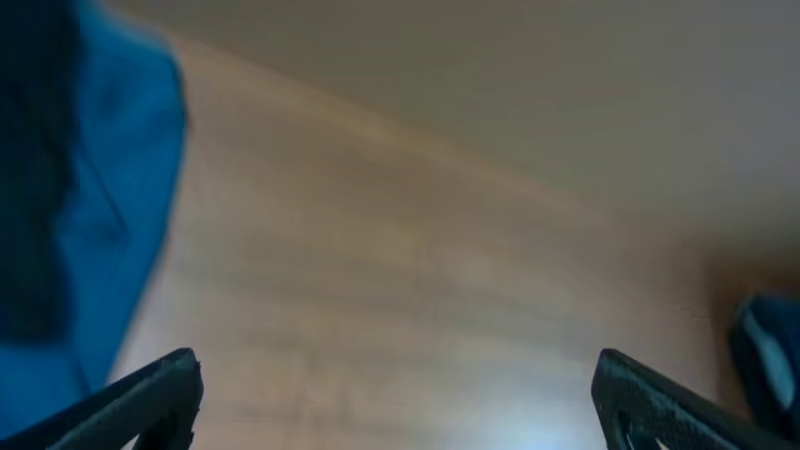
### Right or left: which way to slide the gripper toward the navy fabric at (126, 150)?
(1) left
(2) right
(1)

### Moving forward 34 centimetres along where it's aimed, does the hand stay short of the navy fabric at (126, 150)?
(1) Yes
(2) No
(2)

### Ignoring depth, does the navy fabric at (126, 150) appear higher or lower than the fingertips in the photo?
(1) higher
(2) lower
(1)

